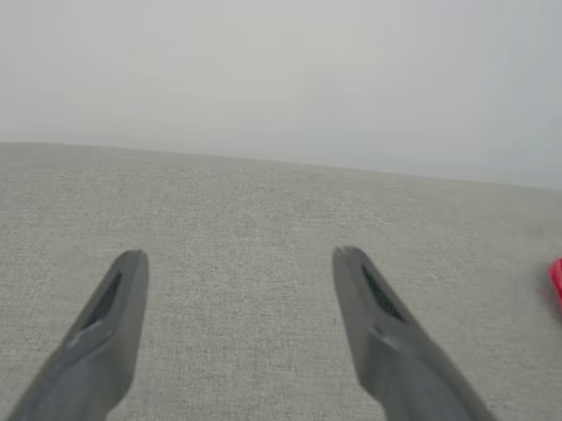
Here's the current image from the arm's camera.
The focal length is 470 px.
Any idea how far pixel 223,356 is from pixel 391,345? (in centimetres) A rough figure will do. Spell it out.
nineteen centimetres
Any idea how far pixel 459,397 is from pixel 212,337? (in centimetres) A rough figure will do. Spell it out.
twenty-one centimetres
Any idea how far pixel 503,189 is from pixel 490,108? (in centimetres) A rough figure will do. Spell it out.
twenty-two centimetres
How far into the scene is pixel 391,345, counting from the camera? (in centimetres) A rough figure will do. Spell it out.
eight centimetres
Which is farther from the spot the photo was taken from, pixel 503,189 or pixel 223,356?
pixel 503,189
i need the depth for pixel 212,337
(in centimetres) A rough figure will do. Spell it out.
twenty-six centimetres
